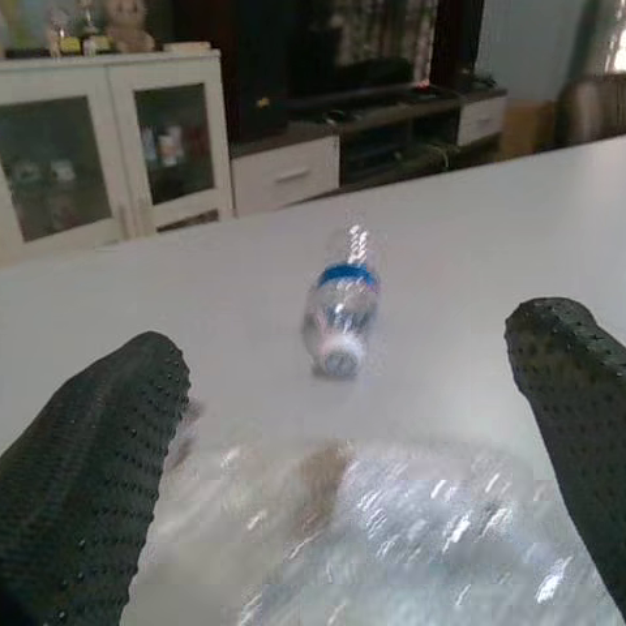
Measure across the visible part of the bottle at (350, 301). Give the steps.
Real size ≈ 5.1 cm
Opposite edges: (311, 292), (375, 308)
Size in the image = √((375 − 311)² + (308 − 292)²) = 66 px
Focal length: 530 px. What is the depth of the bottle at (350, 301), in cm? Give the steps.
Depth = focal length × real size ÷ size in the image = 530 × 5.1 ÷ 66 = 41.0 cm
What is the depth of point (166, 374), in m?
0.091
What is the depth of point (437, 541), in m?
0.205
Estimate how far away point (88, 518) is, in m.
0.062
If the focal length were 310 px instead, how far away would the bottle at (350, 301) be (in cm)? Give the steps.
Depth = focal length × real size ÷ size in the image = 310 × 5.1 ÷ 66 = 24.0 cm
